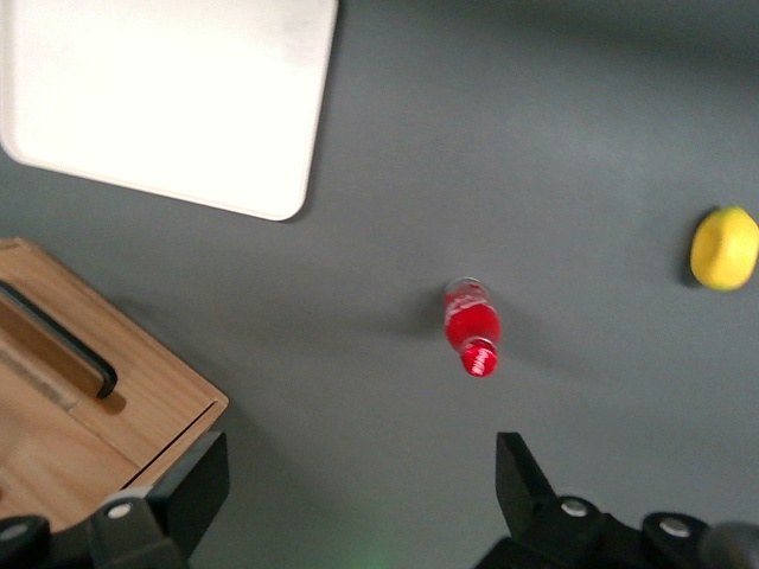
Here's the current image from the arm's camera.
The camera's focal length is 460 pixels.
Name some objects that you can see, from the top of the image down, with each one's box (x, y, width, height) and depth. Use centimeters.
1. white tray: [0, 0, 337, 220], 52.1 cm
2. yellow lemon: [690, 206, 69, 86], 45.2 cm
3. wooden box: [0, 239, 228, 292], 45.8 cm
4. red bottle: [444, 277, 56, 100], 39.8 cm

